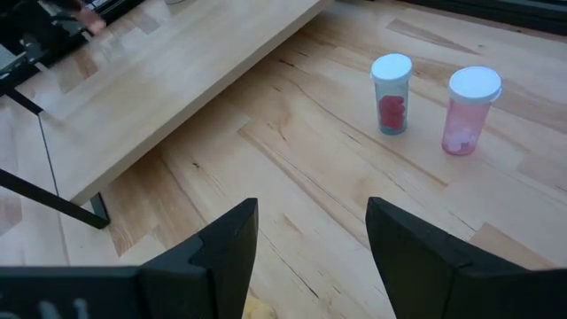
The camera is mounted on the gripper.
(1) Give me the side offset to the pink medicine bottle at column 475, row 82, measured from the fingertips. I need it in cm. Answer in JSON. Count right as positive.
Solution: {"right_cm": 10.1}
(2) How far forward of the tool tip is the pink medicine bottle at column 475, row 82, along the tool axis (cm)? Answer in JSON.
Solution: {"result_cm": 8.0}
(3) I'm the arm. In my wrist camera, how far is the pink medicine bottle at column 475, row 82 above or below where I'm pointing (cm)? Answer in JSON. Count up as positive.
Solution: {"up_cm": 3.9}
